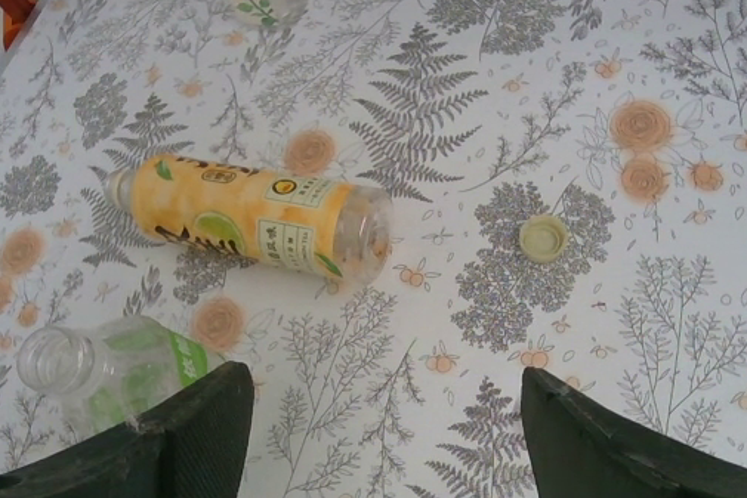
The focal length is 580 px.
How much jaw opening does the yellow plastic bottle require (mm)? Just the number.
56

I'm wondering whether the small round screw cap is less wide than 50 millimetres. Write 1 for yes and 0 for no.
1

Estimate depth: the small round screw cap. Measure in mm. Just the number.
384

